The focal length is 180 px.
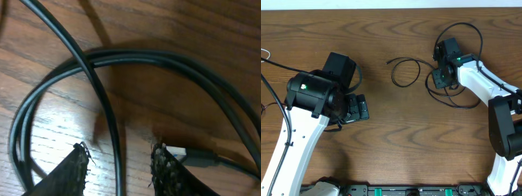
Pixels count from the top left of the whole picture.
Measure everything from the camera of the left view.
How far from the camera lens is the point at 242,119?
0.118 metres

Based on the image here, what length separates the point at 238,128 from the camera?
115mm

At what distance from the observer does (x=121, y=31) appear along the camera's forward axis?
0.330ft

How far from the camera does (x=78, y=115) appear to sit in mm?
107

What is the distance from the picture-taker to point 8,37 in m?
0.094

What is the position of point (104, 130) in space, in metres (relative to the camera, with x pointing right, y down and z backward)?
(-0.017, 0.021, -0.111)

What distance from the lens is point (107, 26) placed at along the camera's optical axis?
99 mm

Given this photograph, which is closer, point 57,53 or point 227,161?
point 57,53

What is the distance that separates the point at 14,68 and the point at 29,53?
1.3 cm

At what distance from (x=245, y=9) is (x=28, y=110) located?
0.459ft

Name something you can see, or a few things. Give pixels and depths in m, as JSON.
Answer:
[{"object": "plug", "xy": [190, 156], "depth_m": 0.107}]

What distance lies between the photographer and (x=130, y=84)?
10.7cm

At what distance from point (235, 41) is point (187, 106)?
0.047m

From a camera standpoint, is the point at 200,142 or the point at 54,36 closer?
the point at 54,36

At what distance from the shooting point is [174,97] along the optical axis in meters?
0.111

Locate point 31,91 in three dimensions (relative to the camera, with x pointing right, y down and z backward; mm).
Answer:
(-59, -4, -100)

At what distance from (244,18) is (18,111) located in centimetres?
14.4
